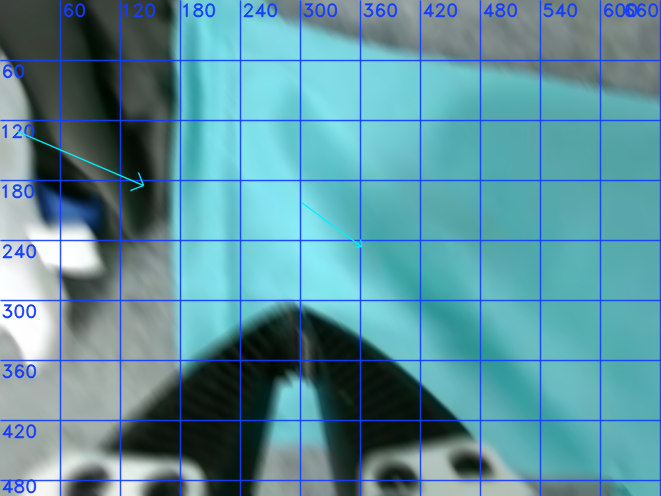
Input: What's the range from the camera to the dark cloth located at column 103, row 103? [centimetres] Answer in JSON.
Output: {"answer_cm": 13.3}
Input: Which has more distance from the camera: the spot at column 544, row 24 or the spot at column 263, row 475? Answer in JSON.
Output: {"answer": "spot at column 263, row 475"}
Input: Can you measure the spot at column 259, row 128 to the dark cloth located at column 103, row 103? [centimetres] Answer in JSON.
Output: {"answer_cm": 4.4}
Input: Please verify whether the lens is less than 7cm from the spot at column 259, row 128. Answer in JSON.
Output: {"answer": false}
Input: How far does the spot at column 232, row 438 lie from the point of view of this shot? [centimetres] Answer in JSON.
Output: {"answer_cm": 8.3}
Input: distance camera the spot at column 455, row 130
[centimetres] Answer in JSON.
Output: {"answer_cm": 13.8}
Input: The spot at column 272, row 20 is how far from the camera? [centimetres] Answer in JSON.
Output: {"answer_cm": 13.1}
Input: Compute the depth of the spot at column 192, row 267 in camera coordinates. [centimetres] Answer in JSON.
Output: {"answer_cm": 15.0}
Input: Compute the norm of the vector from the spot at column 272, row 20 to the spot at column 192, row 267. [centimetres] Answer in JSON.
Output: {"answer_cm": 7.7}
